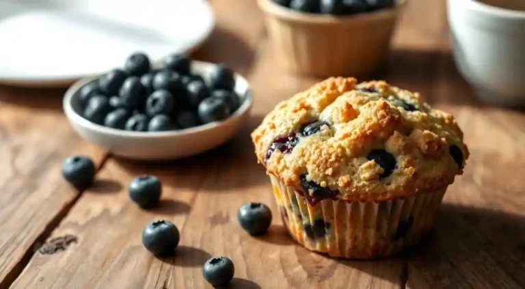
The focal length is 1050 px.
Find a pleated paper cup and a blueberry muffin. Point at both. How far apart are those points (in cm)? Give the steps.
Pleated paper cup: pixel (356, 222), depth ≈ 41.9 cm
Blueberry muffin: pixel (358, 166), depth ≈ 41.0 cm
Gap in the image plane ≈ 2.3 cm
Depth gap = 41.9 − 41.0 = 0.9 cm
Distance = √(gap in the image plane² + depth gap²) = √(2.3² + 0.9²) = 2.5 cm
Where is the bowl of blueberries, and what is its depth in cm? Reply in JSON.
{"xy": [160, 107], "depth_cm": 50.1}
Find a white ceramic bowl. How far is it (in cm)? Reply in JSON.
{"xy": [160, 139], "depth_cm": 48.7}
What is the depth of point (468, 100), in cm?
56.2
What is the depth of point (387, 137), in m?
0.416
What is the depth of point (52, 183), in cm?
48.7
